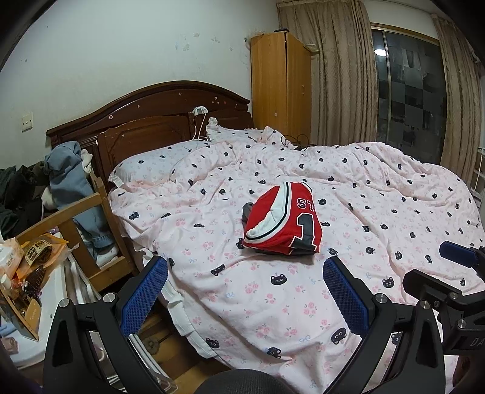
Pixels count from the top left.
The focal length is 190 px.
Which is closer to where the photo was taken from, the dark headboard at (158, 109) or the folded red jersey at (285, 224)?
the folded red jersey

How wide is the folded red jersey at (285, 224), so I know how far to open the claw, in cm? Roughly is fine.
~21 cm

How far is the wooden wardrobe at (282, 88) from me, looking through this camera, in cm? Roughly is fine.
~152 cm

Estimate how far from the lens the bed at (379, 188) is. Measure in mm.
~741 mm

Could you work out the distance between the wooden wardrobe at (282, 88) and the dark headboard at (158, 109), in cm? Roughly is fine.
~116 cm

